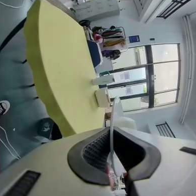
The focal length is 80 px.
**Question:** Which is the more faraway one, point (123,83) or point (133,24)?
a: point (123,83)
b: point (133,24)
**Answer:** a

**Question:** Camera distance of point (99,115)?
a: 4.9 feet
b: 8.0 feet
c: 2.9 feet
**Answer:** c

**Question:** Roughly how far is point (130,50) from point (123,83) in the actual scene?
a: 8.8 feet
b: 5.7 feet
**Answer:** b

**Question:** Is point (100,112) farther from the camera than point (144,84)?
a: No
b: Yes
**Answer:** a

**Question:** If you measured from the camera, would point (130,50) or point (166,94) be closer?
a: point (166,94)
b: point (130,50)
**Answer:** b

